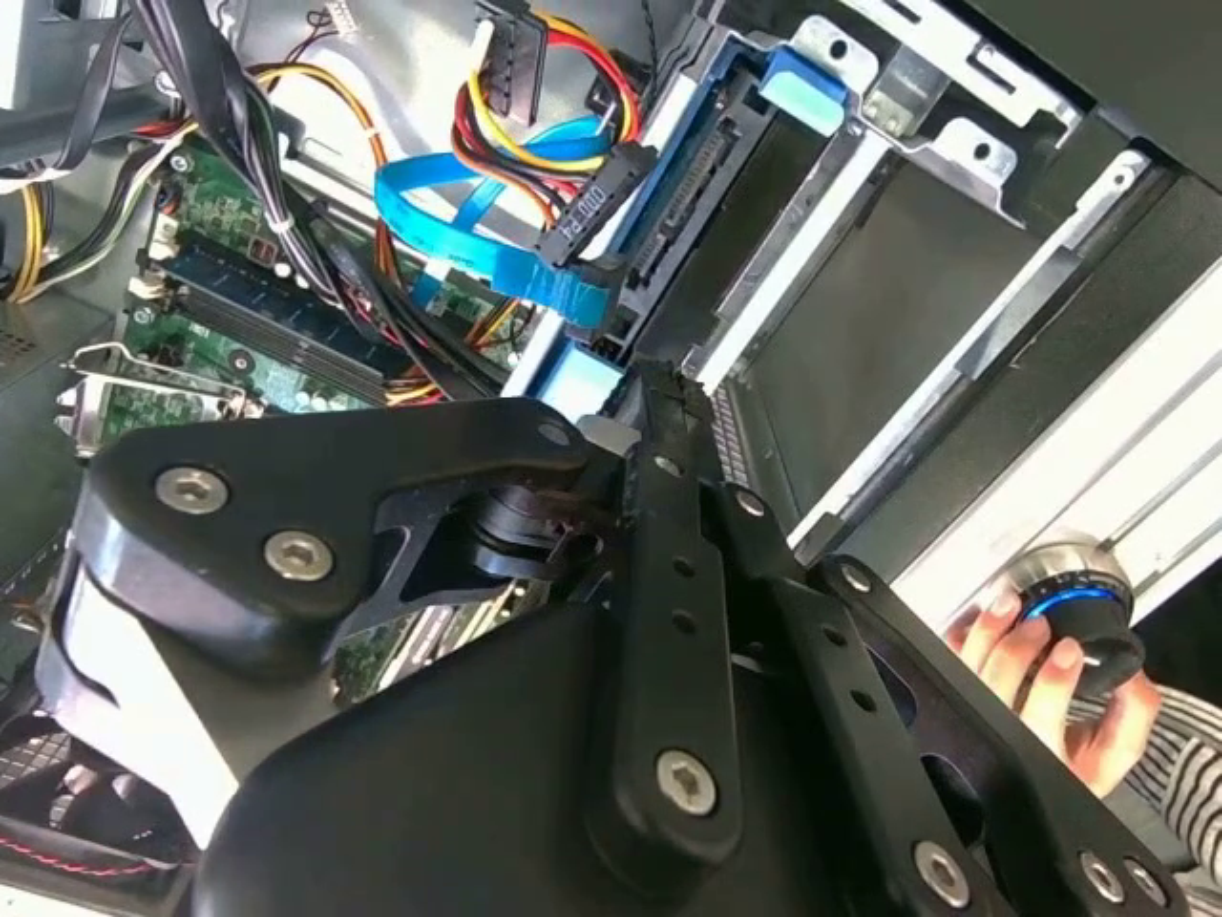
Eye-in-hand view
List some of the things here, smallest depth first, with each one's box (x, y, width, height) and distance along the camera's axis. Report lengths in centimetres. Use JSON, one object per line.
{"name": "black power connector", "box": [537, 141, 120, 126], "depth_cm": 12.3}
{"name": "blue drive bracket", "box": [760, 48, 90, 88], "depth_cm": 14.1}
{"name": "black power connector", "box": [477, 0, 71, 126], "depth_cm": 15.8}
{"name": "blue drive bracket", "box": [531, 340, 93, 84], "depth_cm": 18.2}
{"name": "black cable bundle", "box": [132, 0, 212, 306], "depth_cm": 21.4}
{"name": "black cable bundle", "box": [313, 218, 193, 181], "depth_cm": 25.9}
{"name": "black cable bundle", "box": [36, 181, 19, 65], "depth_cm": 28.1}
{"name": "black RAM module", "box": [153, 233, 258, 172], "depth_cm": 28.9}
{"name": "black cable bundle", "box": [40, 145, 118, 138], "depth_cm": 30.3}
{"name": "green circuit board", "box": [103, 308, 267, 135], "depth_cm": 32.9}

